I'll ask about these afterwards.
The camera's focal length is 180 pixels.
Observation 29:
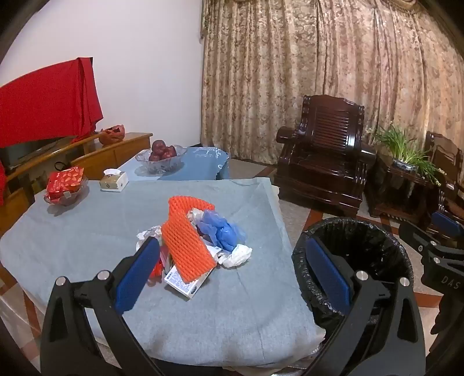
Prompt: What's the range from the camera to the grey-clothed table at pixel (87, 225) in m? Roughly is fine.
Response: 0.4

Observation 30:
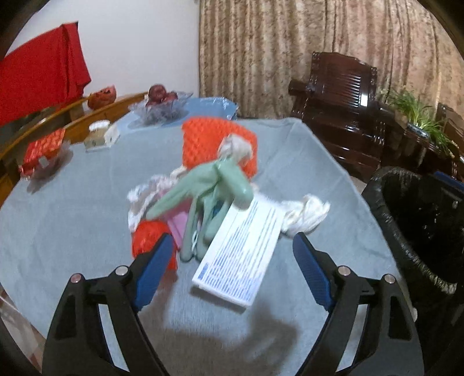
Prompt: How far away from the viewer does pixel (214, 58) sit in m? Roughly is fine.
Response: 1.9

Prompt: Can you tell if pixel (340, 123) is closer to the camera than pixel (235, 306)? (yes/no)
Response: no

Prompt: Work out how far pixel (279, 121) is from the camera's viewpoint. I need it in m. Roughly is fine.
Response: 0.5

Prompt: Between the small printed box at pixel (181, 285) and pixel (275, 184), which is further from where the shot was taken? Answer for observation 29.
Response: pixel (275, 184)

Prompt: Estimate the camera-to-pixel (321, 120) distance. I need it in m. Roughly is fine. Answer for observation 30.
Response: 1.1

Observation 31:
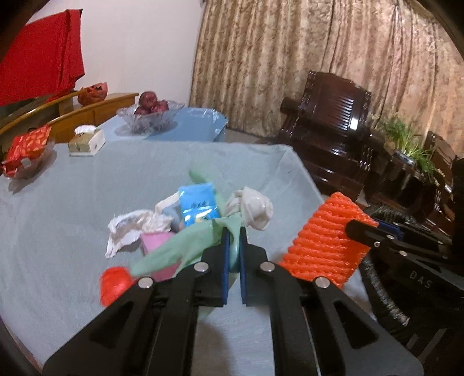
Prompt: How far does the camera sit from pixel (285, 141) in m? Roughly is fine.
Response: 1.3

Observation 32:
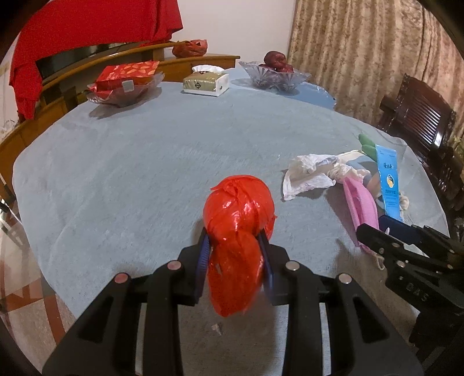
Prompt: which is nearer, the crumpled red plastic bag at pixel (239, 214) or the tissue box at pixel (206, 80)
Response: crumpled red plastic bag

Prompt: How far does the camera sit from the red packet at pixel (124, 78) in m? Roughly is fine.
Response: 0.3

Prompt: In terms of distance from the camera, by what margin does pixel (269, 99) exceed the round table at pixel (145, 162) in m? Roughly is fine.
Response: 0.2

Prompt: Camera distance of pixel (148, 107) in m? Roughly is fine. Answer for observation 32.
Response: 0.4

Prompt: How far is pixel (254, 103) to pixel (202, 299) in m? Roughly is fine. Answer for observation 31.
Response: 2.3

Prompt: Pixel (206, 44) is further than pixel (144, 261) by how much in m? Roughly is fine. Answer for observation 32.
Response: 0.8

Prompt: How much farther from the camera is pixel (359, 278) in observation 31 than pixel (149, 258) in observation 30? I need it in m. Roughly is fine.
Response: 0.1

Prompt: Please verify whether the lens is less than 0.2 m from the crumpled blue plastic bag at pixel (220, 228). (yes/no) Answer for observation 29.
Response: no

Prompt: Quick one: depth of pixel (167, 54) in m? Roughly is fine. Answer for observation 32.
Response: 1.1

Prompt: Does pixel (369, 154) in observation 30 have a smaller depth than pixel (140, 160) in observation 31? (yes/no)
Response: no

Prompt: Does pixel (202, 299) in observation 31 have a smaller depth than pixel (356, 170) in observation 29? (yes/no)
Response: yes

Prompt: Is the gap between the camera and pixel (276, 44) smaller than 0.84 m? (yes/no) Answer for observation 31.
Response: no

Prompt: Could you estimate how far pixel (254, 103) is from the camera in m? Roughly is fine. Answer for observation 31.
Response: 2.0

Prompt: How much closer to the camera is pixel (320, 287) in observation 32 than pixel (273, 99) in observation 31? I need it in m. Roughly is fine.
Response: 1.9

